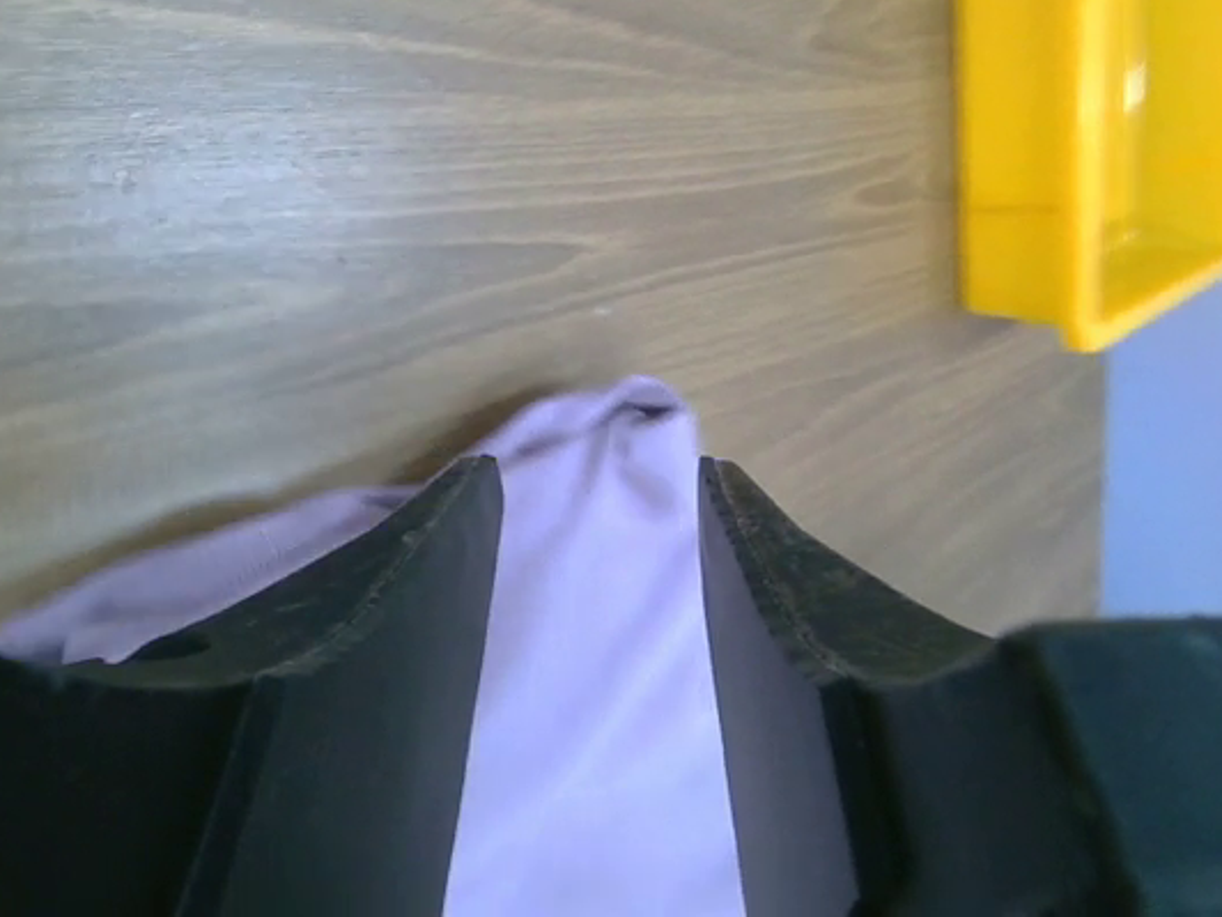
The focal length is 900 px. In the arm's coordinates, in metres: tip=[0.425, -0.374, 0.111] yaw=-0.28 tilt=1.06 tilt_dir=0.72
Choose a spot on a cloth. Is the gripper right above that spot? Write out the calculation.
Cloth: at (593, 812)
Going straight down, the gripper lands at: (341, 428)
Offset right in the image ≈ 0.068 m
Offset up in the image ≈ -0.119 m
Image right, in the arm's axes = (cos(yaw), sin(yaw)) = (cos(-0.28), sin(-0.28)) = (0.961, -0.276)
Image up, in the arm's axes = (-sin(yaw), cos(yaw)) = (0.276, 0.961)
Move = offset right × image right + offset up × image up = 0.068 × (0.961, -0.276) + (-0.119) × (0.276, 0.961) = (0.033, -0.133) m
Goal = tip + move = (0.425, -0.374) + (0.033, -0.133) = (0.458, -0.507) m
Length of the move = √(0.033² + (-0.133)²) = 0.137 m
Lined up (within 0.02 m)? 0.137 ≥ 0.02, so no
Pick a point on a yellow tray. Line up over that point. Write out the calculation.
Yellow tray: at (1048, 49)
Going straight down, the gripper lands at: (341, 428)
Offset right in the image ≈ 0.277 m
Offset up in the image ≈ 0.133 m
Image right, in the arm's axes = (cos(yaw), sin(yaw)) = (cos(-0.28), sin(-0.28)) = (0.961, -0.276)
Image up, in the arm's axes = (-sin(yaw), cos(yaw)) = (0.276, 0.961)
Move = offset right × image right + offset up × image up = 0.277 × (0.961, -0.276) + 0.133 × (0.276, 0.961) = (0.303, 0.051) m
Goal = tip + move = (0.425, -0.374) + (0.303, 0.051) = (0.728, -0.323) m
Length of the move = √(0.303² + 0.051²) = 0.307 m
Already lined up (within 0.02 m)? 0.307 ≥ 0.02, so no
